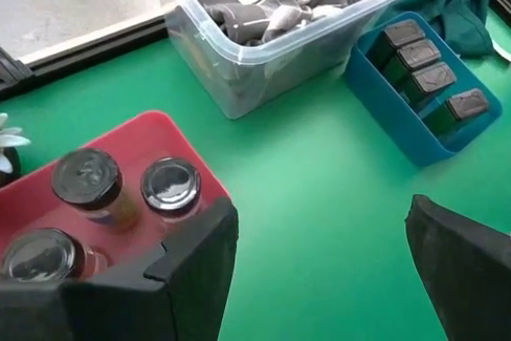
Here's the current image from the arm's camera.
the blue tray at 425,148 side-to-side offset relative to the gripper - 15.6 cm to the right
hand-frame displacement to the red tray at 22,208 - 24.5 cm to the left / 8.8 cm down / 16.2 cm forward
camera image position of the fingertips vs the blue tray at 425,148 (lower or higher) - lower
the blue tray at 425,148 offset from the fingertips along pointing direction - 29.9 cm
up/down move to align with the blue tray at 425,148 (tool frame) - 7.9 cm down
